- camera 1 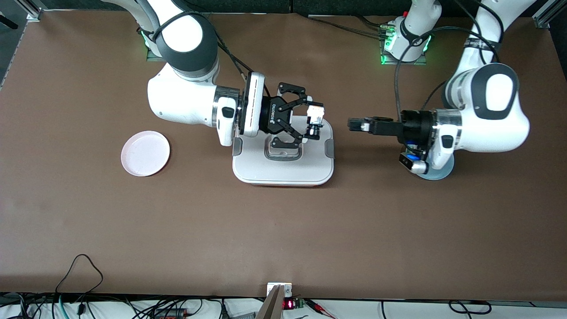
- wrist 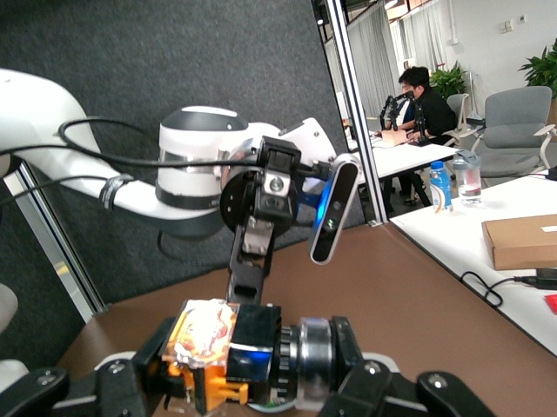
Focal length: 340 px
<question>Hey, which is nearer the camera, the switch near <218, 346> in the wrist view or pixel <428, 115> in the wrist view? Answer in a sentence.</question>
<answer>The switch near <218, 346> in the wrist view is nearer.</answer>
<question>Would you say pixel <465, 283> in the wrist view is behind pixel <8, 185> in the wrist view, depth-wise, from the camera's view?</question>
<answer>No</answer>
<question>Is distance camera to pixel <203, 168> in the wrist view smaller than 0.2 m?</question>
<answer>No</answer>
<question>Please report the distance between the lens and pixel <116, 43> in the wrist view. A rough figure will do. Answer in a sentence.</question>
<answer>I'd say 1.14 m.</answer>
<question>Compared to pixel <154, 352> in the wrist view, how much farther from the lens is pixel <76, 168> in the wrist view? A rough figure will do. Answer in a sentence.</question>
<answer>The gap is 0.28 m.</answer>
